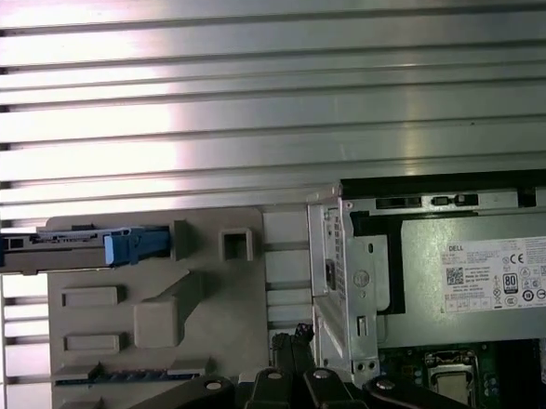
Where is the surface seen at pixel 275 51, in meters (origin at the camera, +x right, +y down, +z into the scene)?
(0.003, -0.159, 0.381)

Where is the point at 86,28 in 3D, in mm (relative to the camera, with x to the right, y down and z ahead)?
(-194, -184, 378)

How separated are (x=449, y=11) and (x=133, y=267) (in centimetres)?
42.1

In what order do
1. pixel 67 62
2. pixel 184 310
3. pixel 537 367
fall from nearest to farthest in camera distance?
pixel 184 310
pixel 537 367
pixel 67 62

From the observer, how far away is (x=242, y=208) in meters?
0.37

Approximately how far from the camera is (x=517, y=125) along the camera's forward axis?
0.39 metres

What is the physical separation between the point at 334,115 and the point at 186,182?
16.7 centimetres

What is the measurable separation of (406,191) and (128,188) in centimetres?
27.8

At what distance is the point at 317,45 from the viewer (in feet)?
1.25

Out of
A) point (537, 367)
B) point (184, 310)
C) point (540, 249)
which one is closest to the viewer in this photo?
point (540, 249)

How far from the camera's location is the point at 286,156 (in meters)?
0.38

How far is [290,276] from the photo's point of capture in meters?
0.38

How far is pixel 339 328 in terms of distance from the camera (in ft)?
0.85

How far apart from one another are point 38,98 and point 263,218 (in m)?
0.27

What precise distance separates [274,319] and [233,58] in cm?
27.2

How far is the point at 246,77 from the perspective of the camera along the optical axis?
14.97 inches

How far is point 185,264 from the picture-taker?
1.200 ft

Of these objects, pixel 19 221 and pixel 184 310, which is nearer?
pixel 184 310

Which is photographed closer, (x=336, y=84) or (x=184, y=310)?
(x=184, y=310)

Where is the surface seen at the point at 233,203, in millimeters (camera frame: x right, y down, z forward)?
(-41, -1, 376)

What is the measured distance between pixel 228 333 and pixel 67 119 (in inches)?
10.80

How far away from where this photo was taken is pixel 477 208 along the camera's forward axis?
0.699 feet
